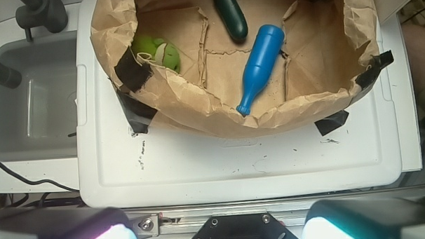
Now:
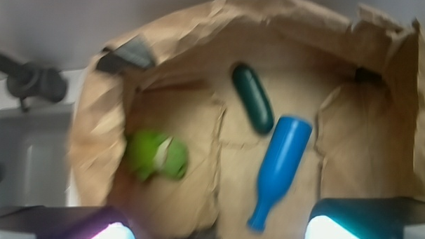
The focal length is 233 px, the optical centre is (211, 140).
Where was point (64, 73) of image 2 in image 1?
[65, 6]
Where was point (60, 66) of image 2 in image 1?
[62, 0]
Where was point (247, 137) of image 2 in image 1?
[227, 46]
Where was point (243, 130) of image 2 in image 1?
[223, 41]
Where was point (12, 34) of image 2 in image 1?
out of view
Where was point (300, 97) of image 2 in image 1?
[268, 14]
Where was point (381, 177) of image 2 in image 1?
[332, 72]
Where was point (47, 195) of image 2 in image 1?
[48, 123]
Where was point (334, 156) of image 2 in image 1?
[295, 58]
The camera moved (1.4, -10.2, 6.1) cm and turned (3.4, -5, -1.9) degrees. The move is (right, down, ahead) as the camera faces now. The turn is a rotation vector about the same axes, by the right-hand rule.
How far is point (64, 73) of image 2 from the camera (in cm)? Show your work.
In image 1: (65, 6)
Lens distortion: too large to triangulate
Depth by eye ≈ 30.4 cm
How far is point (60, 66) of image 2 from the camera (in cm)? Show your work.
In image 1: (62, 0)
Lens distortion: too large to triangulate
Depth by eye ≈ 29.3 cm
